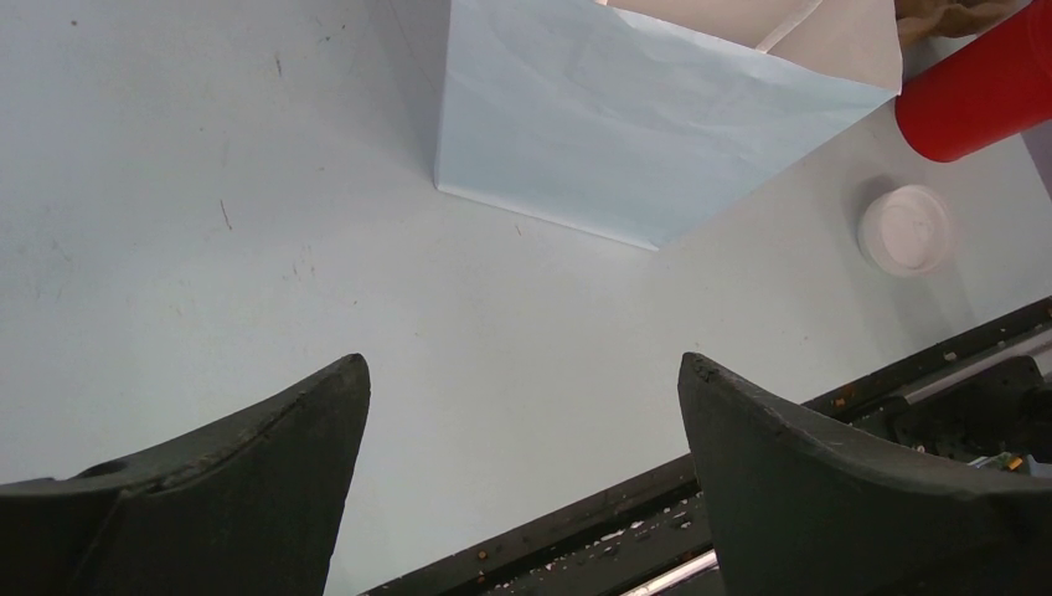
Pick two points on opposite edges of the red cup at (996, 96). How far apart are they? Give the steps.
Physical size ≈ 9.9 cm
Opposite edges: (964, 47), (1019, 132)
Size in pixels = √((1019 − 964)² + (132 − 47)²) = 101 px
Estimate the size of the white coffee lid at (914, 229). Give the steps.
Physical size ≈ 9.8 cm
Opposite edges: (865, 253), (949, 213)
Size in pixels = √((949 − 865)² + (253 − 213)²) = 93 px
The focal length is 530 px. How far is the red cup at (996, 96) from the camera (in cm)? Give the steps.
Distance from the camera = focal length × physical size / size in pixels = 530 × 9.9 / 101 = 52.0 cm
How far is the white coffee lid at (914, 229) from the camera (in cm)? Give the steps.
Distance from the camera = focal length × physical size / size in pixels = 530 × 9.8 / 93 = 55.8 cm
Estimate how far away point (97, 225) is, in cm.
40.6
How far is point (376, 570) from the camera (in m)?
0.407
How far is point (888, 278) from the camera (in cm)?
55.5
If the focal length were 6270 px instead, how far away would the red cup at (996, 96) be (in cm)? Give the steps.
Distance from the camera = focal length × physical size / size in pixels = 6270 × 9.9 / 101 = 614.6 cm
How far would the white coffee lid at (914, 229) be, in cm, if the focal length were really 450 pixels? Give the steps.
Distance from the camera = focal length × physical size / size in pixels = 450 × 9.8 / 93 = 47.4 cm
